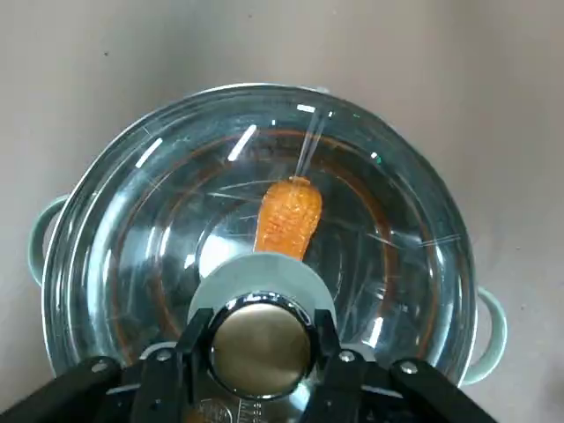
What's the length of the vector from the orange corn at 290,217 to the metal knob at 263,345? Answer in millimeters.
122 millimeters.
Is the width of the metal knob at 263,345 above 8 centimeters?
No.
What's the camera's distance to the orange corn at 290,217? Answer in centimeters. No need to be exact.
24 centimeters.
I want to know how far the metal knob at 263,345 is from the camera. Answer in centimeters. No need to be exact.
12 centimeters.
